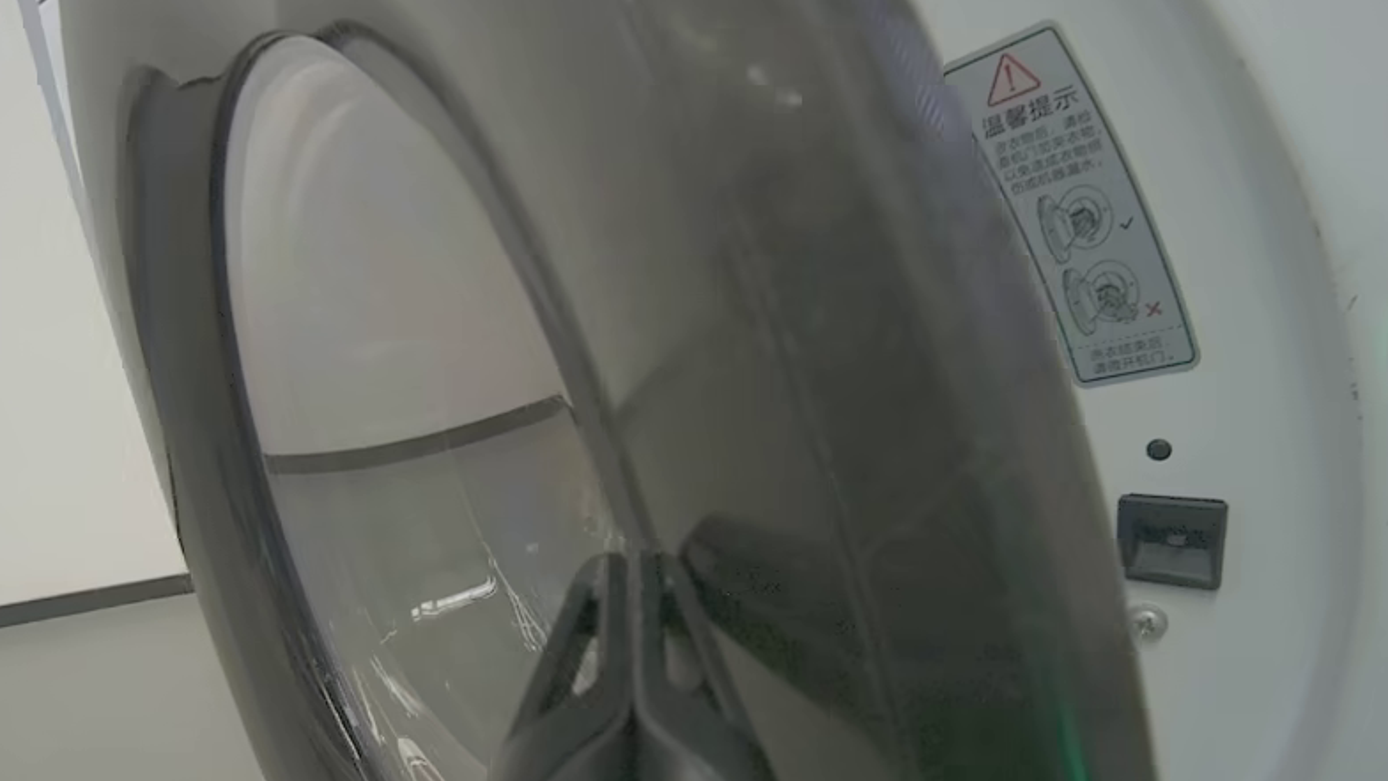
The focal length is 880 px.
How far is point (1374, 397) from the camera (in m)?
0.145
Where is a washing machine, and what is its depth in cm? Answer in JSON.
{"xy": [1181, 170], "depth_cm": 15.7}
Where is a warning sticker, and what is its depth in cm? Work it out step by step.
Pixel: (1024, 91)
Edge pixels: (1003, 44), (1145, 372)
Size in pixels = sqrt((1145 - 1003)^2 + (372 - 44)^2) = 357 px
Real size: about 7.1 cm
Depth = focal length * real size / size in pixels = 880 * 7.1 / 357 = 17.5 cm
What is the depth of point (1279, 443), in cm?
16.2
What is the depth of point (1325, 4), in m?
0.132
